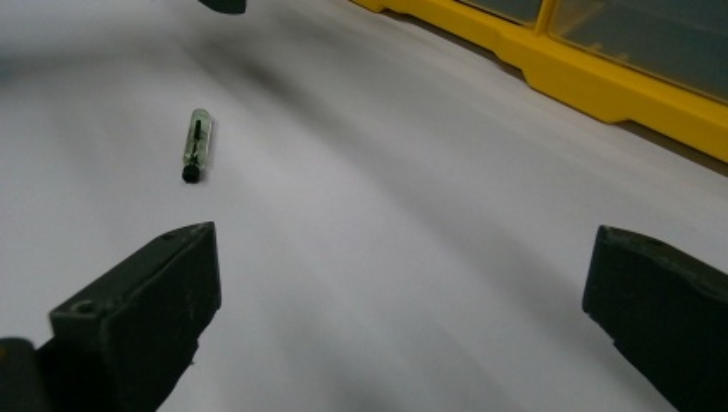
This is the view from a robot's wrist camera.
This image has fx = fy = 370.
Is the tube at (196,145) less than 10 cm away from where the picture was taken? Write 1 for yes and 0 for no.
0
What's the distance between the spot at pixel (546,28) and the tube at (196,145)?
20 cm.
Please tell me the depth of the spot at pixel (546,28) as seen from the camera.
21 cm.
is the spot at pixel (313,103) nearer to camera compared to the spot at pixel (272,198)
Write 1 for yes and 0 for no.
0
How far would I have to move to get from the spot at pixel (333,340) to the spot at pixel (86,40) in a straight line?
33 cm.
